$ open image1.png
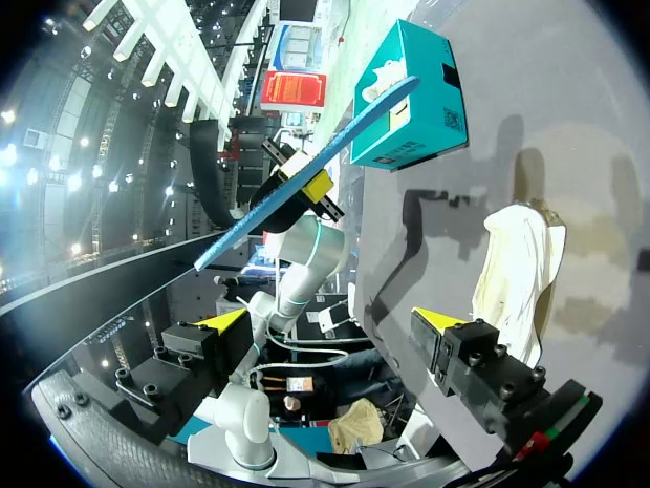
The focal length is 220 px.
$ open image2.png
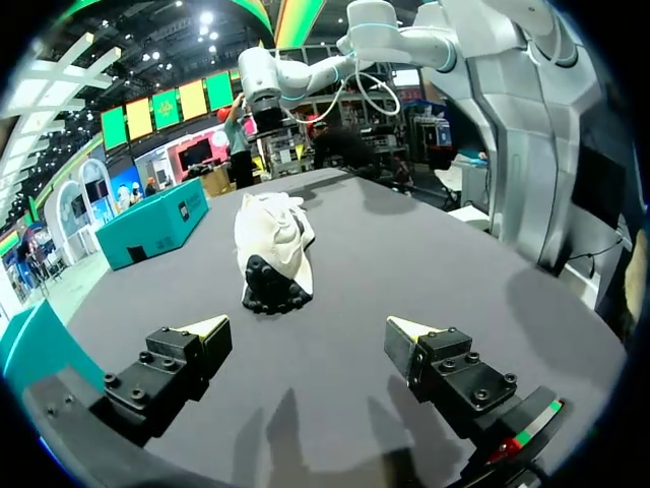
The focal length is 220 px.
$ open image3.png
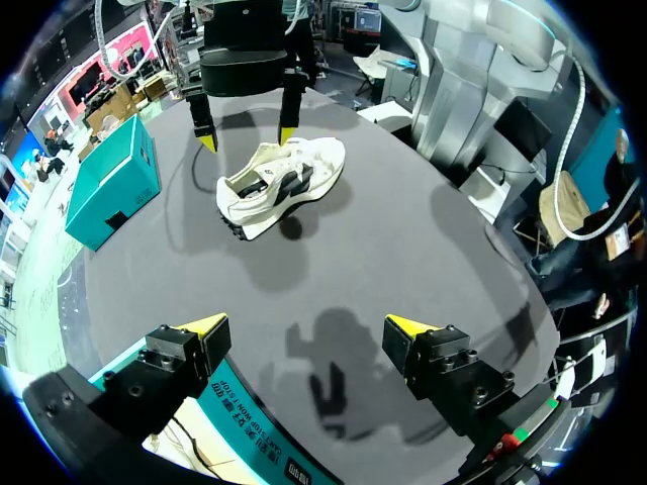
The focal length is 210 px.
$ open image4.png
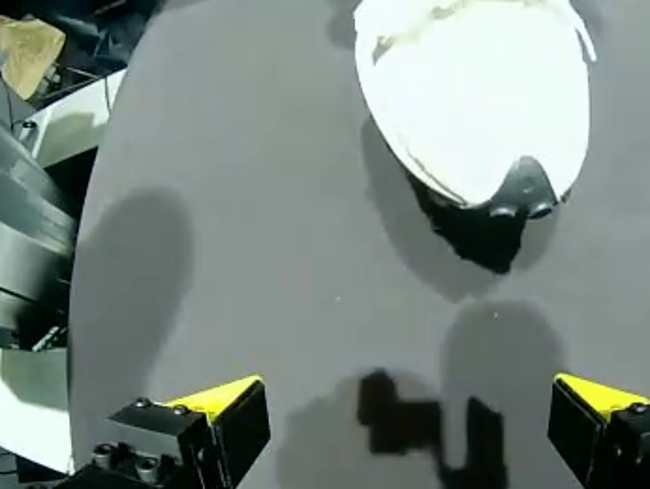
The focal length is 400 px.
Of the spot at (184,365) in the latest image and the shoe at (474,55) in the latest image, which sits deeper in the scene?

The spot at (184,365) in the latest image is further away.

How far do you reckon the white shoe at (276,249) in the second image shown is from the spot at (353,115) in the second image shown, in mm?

Around 2839 mm.

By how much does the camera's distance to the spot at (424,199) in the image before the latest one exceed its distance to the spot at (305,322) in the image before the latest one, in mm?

101 mm, approximately.

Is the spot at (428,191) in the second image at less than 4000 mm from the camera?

Yes.

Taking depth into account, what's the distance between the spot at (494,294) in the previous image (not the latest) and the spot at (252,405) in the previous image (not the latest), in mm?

My estimate is 498 mm.

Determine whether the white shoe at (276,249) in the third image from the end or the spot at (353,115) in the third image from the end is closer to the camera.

The white shoe at (276,249) in the third image from the end is in front.

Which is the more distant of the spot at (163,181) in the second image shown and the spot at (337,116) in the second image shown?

The spot at (163,181) in the second image shown sits farther back.

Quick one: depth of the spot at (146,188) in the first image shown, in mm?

It's about 4546 mm away.

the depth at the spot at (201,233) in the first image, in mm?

7149 mm from the camera.

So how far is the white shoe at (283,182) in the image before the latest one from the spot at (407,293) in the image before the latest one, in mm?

Around 283 mm, point to point.

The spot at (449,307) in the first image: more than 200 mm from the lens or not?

Yes.

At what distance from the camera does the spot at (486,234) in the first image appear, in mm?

About 307 mm from the camera.

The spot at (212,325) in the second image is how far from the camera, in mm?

It's 82 mm away.

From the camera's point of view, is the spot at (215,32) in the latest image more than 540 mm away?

No.

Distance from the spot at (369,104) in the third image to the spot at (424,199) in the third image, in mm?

Around 2159 mm.

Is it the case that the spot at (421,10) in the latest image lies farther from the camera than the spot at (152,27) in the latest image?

No.

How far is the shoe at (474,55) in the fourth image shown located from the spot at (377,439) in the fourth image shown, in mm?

About 210 mm.

